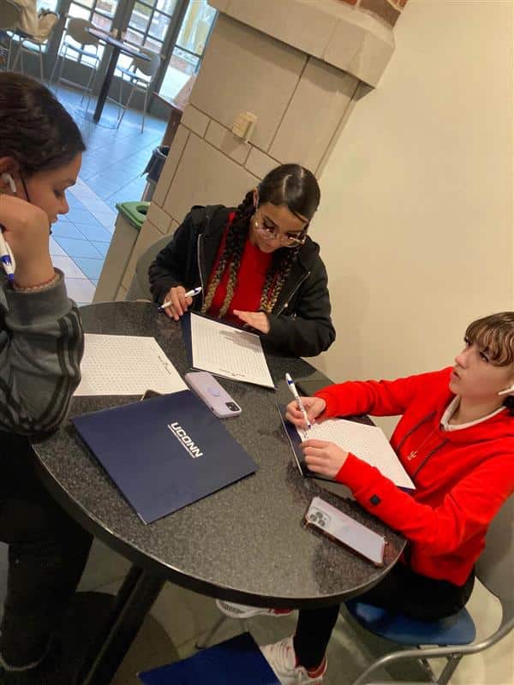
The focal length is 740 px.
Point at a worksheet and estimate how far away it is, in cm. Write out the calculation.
Position in the image: (361, 446)
Opposite edges: (296, 428), (415, 485)
Apparent size = √((415 − 296)² + (485 − 428)²) = 132 px
True size ≈ 27.2 cm
Depth = focal length × true size / apparent size = 740 × 27.2 / 132 = 152.5 cm
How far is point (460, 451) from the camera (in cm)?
150.4
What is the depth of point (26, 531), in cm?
132.2
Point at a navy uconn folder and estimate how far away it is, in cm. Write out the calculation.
Position in the image: (164, 452)
Opposite edges: (79, 431), (255, 469)
Apparent size = √((255 − 79)² + (469 − 431)²) = 180 px
True size ≈ 31.0 cm
Depth = focal length × true size / apparent size = 740 × 31.0 / 180 = 127.4 cm
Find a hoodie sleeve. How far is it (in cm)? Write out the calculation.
Position in the image: (373, 396)
Opposite edges: (326, 403), (446, 372)
Apparent size = √((446 − 326)² + (403 − 372)²) = 124 px
True size ≈ 28.2 cm
Depth = focal length × true size / apparent size = 740 × 28.2 / 124 = 168.3 cm
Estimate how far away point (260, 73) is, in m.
2.24
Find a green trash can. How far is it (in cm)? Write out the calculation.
Position in the image: (120, 250)
Opposite edges: (104, 301), (136, 201)
Apparent size = √((136 − 104)² + (301 − 201)²) = 105 px
True size ≈ 39.3 cm
Depth = focal length × true size / apparent size = 740 × 39.3 / 105 = 277.0 cm
